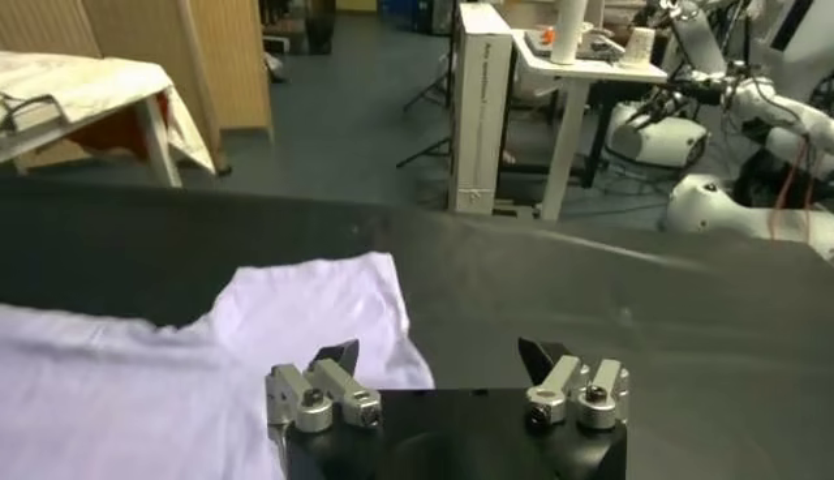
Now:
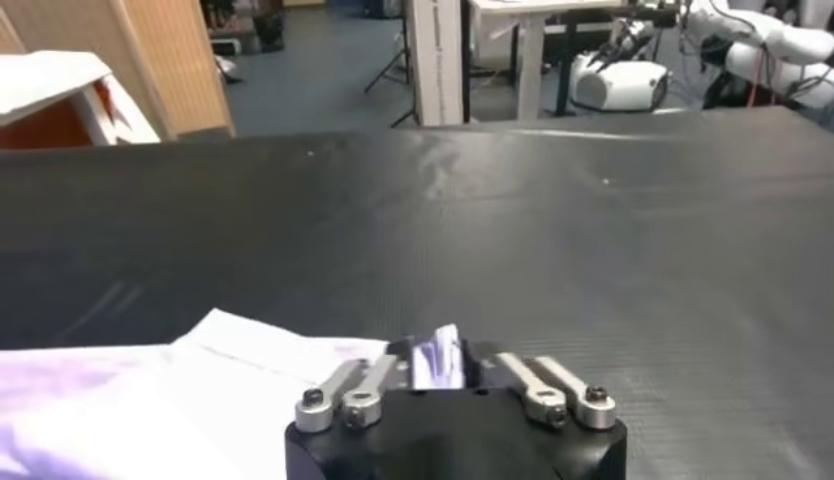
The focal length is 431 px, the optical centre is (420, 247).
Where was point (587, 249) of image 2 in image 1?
[809, 357]
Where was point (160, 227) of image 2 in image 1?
[152, 217]
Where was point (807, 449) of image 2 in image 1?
out of view
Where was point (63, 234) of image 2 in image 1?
[19, 212]
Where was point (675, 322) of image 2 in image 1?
out of view
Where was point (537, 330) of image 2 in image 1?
out of view
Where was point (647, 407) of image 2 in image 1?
out of view
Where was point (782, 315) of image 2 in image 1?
out of view
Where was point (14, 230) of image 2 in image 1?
out of view
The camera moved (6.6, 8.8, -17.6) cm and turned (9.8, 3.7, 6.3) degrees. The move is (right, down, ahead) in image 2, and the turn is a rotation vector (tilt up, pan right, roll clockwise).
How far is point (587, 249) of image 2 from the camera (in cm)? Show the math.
Same point in image 1: (809, 357)
Lens distortion: small
With the camera's turn undone = (809, 357) rotated by (-9.8, -3.7, -6.3) degrees = (792, 388)
Shift in x = 792 − 587 = 205 px
Pixels from centre = 792 − 420 = 372 px
Depth = (focal length × move right − pixels from centre × move ahead) ÷ shift = (431 × 6.6 − 372 × (-17.6)) ÷ 205 = (2844.6 − (-6547.2)) ÷ 205 = 9391.8 ÷ 205 = 45.8 cm
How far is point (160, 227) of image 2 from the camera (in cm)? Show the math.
Same point in image 1: (152, 217)
Lens distortion: small
With the camera's turn undone = (152, 217) rotated by (-9.8, -3.7, -6.3) degrees = (111, 324)
Shift in y = 324 − 227 = 97 px
Pixels from centre = 324 − 247 = 77 px
Depth = (focal length × move down − pixels from centre × move ahead) ÷ shift = (431 × 8.8 − 77 × (-17.6)) ÷ 97 = (3792.8 − (-1355.2)) ÷ 97 = 5148 ÷ 97 = 53.1 cm
